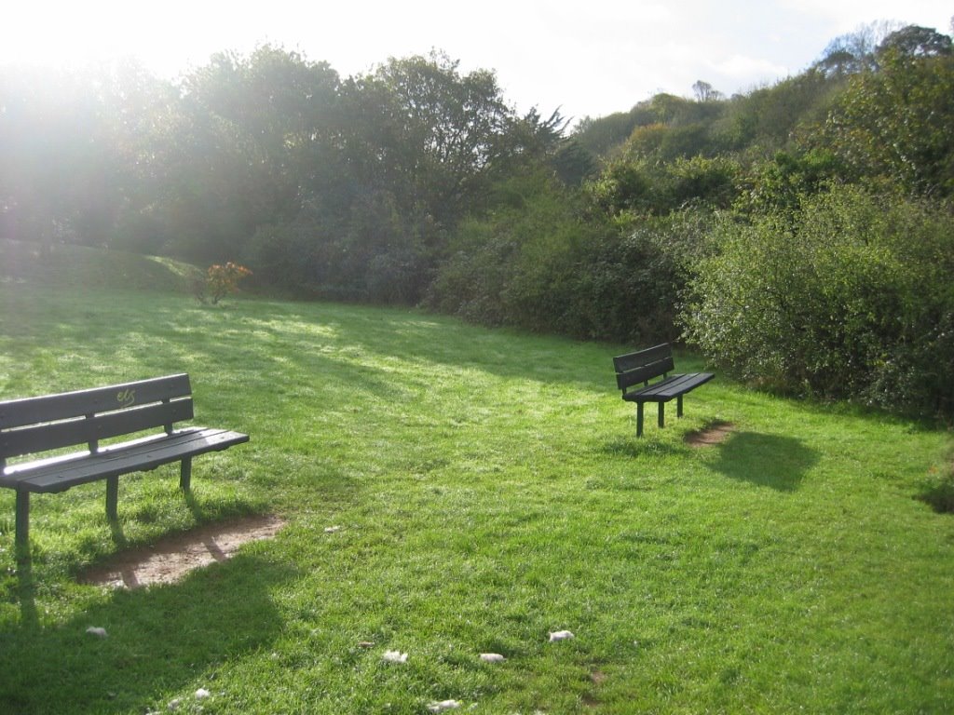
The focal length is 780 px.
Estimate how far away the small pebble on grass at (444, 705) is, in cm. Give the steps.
Opposite edges: (428, 709), (460, 703)
True span ≈ 14.6 cm
Span in the image = √((460 - 428)² + (709 - 703)²) = 33 px
Depth = focal length · true span / span in the image = 780 · 14.6 / 33 = 345.1 cm
